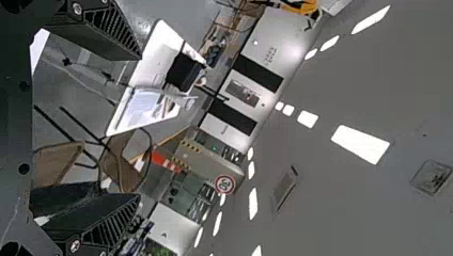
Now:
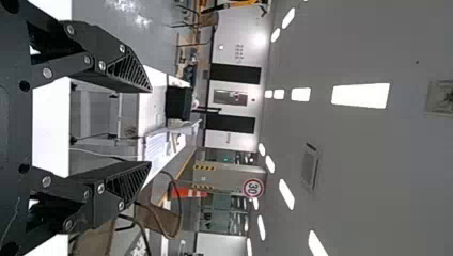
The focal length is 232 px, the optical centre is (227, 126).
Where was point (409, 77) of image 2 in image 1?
[411, 146]
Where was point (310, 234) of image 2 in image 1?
[256, 248]
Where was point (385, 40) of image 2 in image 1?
[406, 102]
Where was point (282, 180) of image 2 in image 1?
[254, 189]
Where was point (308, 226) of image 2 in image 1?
[258, 241]
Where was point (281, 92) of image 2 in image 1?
[291, 109]
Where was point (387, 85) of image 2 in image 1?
[387, 144]
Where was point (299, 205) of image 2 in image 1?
[259, 219]
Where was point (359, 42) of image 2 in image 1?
[382, 93]
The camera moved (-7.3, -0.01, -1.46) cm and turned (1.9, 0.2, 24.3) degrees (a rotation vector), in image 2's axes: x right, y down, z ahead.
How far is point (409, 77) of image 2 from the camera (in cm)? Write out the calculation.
Match in image 1: (411, 146)
Lens distortion: small
Without the rotation = (411, 146) rotated by (-1.9, -0.2, -24.3) degrees = (403, 76)
Shift in x = 403 − 409 = -6 px, too small to triangulate
Estimated depth ≈ 207.7 cm
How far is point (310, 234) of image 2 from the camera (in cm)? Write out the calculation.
Match in image 1: (256, 248)
Lens distortion: small
Without the rotation = (256, 248) rotated by (-1.9, -0.2, -24.3) degrees = (306, 235)
Shift in x = 306 − 310 = -4 px, too small to triangulate
Estimated depth ≈ 387.1 cm
